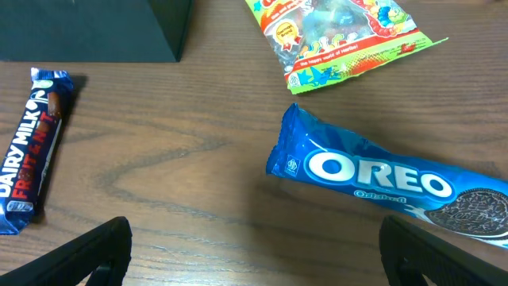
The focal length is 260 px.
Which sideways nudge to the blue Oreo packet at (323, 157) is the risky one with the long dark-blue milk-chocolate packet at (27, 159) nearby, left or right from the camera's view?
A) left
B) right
A)

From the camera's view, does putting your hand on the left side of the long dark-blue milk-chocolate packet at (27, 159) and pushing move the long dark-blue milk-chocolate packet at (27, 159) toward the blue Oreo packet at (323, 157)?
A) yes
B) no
A)

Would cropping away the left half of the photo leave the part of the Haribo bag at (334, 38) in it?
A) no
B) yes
B)

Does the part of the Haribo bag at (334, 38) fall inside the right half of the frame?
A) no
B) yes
B)

